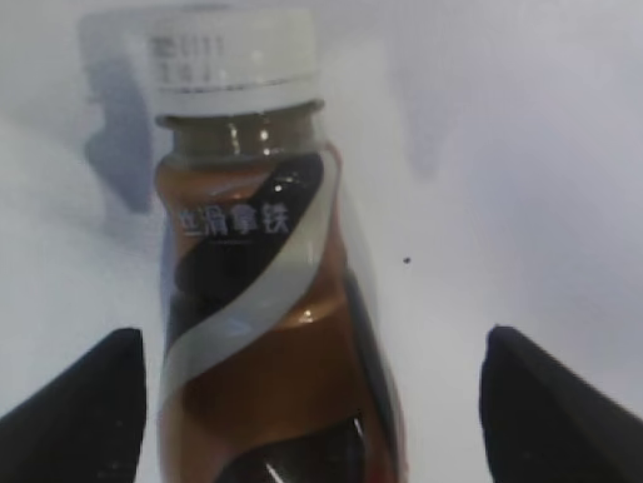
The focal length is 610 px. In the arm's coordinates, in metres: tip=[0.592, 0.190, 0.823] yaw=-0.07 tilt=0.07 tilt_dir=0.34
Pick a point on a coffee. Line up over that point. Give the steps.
Coffee: at (267, 344)
Where the gripper would land: (315, 372)
Gap right in the image ≈ -0.009 m
Gap up in the image ≈ 0.006 m
Image right, in the arm's axes = (cos(yaw), sin(yaw)) = (cos(-0.07), sin(-0.07)) = (0.998, -0.070)
Image up, in the arm's axes = (-sin(yaw), cos(yaw)) = (0.070, 0.998)
Move = gap right × image right + gap up × image up = -0.009 × (0.998, -0.070) + 0.006 × (0.070, 0.998) = (-0.009, 0.007) m
New position = tip + move = (0.592, 0.190) + (-0.009, 0.007) = (0.583, 0.197) m
Length of the move = √((-0.009)² + 0.007²) = 0.011 m
Lined up before moving (within 0.02 m)? 0.011 < 0.02, so yes
